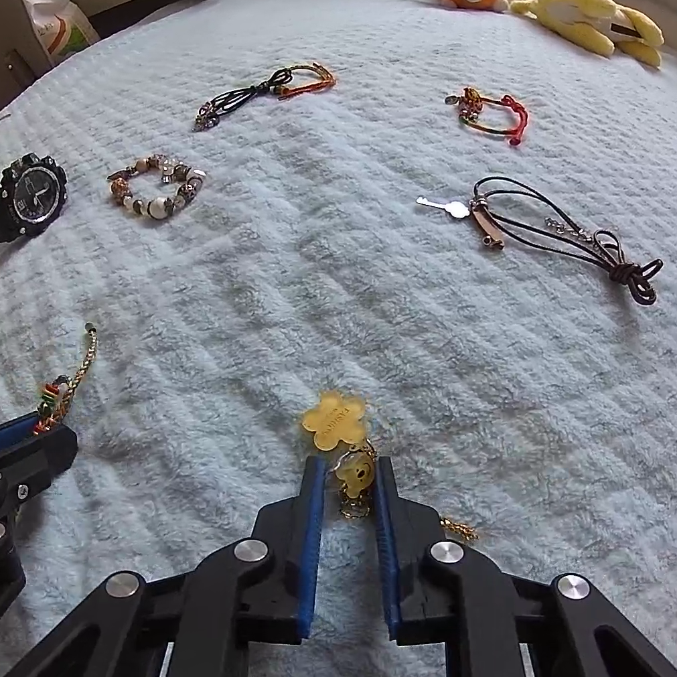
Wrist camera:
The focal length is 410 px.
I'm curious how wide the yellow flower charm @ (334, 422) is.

1.8 cm

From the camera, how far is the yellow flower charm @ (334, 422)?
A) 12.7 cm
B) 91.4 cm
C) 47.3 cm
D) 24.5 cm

A

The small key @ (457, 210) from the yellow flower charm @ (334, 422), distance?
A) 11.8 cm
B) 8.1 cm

A

